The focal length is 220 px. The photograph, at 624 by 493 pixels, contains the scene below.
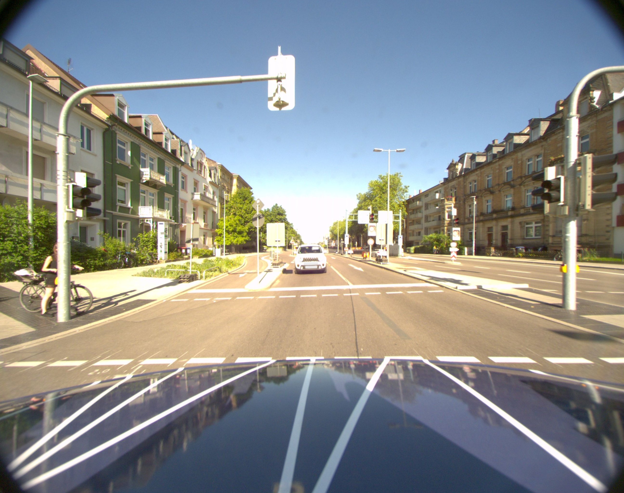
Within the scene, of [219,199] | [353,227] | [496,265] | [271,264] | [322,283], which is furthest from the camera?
[353,227]

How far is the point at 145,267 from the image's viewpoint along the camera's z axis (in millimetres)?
15830

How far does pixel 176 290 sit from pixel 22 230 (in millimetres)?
7290

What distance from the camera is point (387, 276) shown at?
11475 mm

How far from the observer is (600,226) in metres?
20.4

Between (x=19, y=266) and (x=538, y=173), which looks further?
(x=538, y=173)

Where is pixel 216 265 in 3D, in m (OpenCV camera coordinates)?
(-6.71, 1.12, 15.19)

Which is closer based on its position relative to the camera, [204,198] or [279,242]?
[279,242]

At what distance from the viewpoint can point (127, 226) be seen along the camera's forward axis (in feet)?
66.9

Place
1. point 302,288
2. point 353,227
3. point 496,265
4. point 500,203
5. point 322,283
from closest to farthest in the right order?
1. point 302,288
2. point 322,283
3. point 496,265
4. point 500,203
5. point 353,227

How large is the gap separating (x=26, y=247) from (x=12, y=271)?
1.05 m

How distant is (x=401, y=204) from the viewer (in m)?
55.3

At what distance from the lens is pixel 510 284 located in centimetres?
892

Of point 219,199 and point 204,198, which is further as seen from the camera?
point 219,199

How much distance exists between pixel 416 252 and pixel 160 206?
4768 centimetres

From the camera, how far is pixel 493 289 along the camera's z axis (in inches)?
277

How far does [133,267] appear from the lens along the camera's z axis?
48.6ft

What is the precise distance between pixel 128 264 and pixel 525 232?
41.8 meters

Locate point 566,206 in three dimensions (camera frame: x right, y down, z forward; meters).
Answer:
(5.48, -0.92, 4.74)

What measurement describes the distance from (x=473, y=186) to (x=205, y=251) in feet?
139

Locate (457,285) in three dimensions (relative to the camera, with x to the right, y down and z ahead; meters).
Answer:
(5.34, 1.35, 8.12)

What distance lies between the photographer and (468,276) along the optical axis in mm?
11557

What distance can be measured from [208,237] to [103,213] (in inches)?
727
